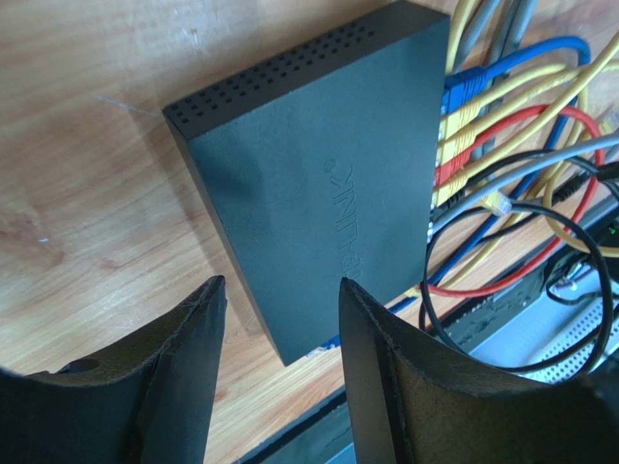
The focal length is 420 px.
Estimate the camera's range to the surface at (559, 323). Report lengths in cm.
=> around 83.6cm
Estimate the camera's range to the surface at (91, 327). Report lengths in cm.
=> around 16.9cm
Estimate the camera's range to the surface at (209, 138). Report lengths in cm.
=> around 12.0cm
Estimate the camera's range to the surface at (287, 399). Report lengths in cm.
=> around 32.8cm
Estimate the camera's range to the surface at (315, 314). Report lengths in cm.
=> around 21.5cm
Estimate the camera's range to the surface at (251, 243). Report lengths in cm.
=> around 15.7cm
